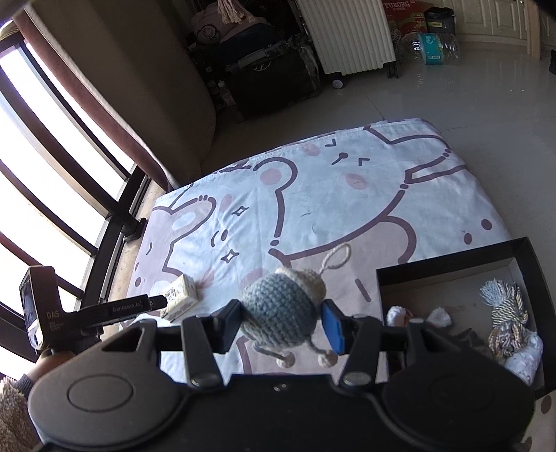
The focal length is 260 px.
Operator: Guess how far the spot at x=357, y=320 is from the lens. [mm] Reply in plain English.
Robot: The spot at x=357, y=320 appears at a camera distance of 94 millimetres.
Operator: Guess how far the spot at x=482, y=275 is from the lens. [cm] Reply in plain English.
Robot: The distance from the camera to the spot at x=482, y=275 is 25.3 centimetres.
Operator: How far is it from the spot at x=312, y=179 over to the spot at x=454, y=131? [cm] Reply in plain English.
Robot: Measured point to point, the spot at x=312, y=179 and the spot at x=454, y=131 are 55.8 centimetres apart.
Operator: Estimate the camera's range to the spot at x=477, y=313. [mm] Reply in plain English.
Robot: In camera coordinates, the spot at x=477, y=313 has a depth of 235 millimetres.
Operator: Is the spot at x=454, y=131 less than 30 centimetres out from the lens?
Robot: no
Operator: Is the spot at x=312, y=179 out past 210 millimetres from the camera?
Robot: yes
